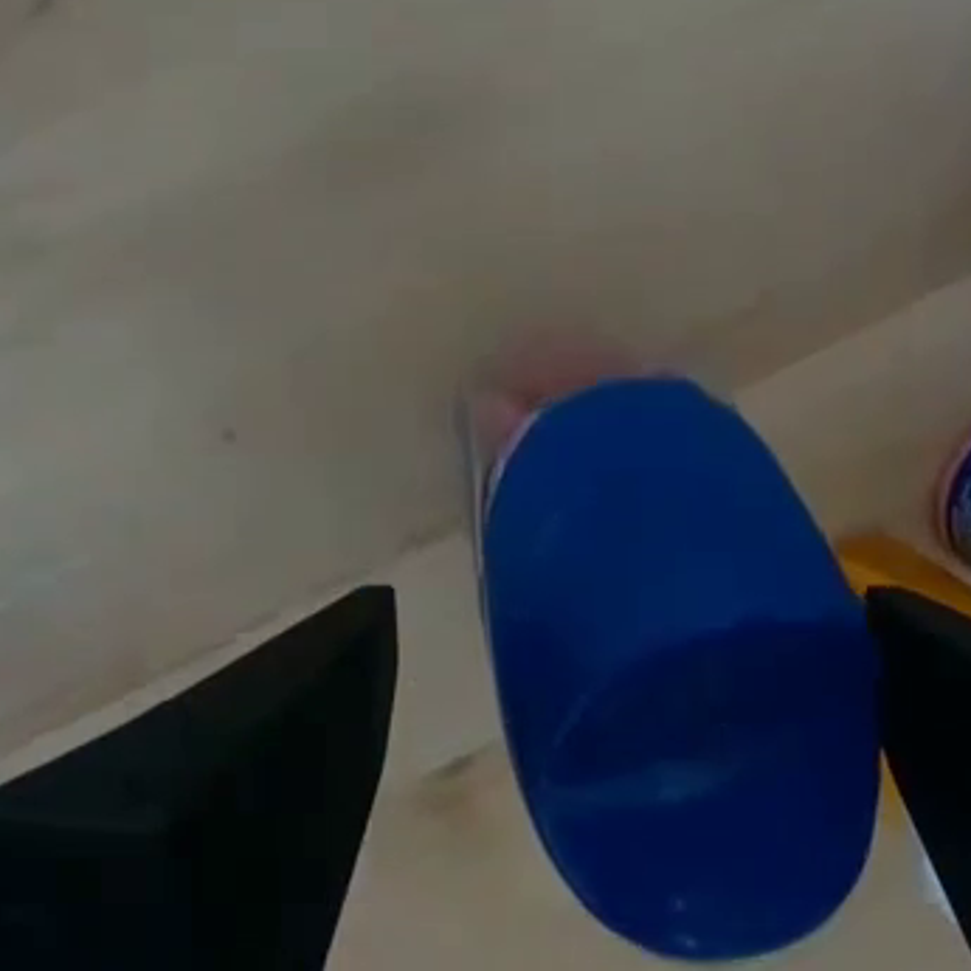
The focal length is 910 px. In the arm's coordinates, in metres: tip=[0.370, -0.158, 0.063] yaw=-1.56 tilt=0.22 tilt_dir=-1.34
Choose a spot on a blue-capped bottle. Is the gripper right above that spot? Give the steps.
Blue-capped bottle: at (679, 662)
Where the gripper would land: (642, 631)
Error right in the picture ≈ -0.004 m
Error up in the picture ≈ 0.008 m (measured in the arm's xy plane; from this camera angle, the point appears below the landing spot)
Picture right, in the arm's axes = (cos(yaw), sin(yaw)) = (cos(-1.56), sin(-1.56)) = (0.011, -1.000)
Picture up, in the arm's axes = (-sin(yaw), cos(yaw)) = (1.000, 0.011)
Move = error right × picture right + error up × picture up = -0.004 × (0.011, -1.000) + 0.008 × (1.000, 0.011) = (0.008, 0.004) m
Target = tip + move = (0.370, -0.158) + (0.008, 0.004) = (0.378, -0.154) m
Length of the move = √(0.008² + 0.004²) = 0.009 m
Lined up (within 0.02 m)? 0.009 < 0.02, so yes
